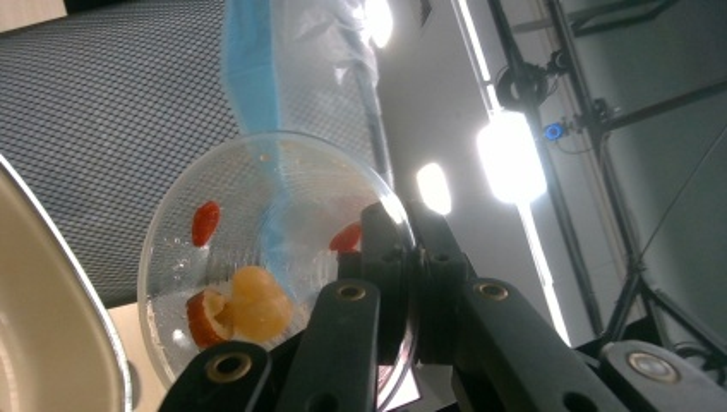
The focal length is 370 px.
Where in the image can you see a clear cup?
(259, 258)

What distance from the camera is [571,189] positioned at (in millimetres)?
1920

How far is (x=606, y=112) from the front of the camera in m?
1.836

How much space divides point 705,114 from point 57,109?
104.64 inches

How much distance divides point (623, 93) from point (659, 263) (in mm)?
937

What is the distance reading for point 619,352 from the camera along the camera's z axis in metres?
0.056

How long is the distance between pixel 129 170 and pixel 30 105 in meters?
0.054

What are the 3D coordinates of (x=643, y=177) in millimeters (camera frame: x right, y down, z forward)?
(1486, -148, 1955)

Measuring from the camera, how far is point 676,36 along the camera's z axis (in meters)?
1.903

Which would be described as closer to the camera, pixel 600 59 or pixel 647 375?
pixel 647 375

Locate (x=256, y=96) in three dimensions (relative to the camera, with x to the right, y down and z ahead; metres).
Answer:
(-0.048, -0.049, 0.168)

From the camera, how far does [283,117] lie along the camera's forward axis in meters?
0.180

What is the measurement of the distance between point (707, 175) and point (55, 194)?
2661 mm

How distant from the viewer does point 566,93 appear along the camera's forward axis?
6.250 feet

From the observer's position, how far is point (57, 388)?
0.136 metres

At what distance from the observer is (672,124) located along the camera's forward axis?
1.939m

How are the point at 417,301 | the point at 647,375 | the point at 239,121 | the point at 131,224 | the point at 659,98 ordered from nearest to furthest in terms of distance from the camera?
1. the point at 647,375
2. the point at 417,301
3. the point at 239,121
4. the point at 131,224
5. the point at 659,98
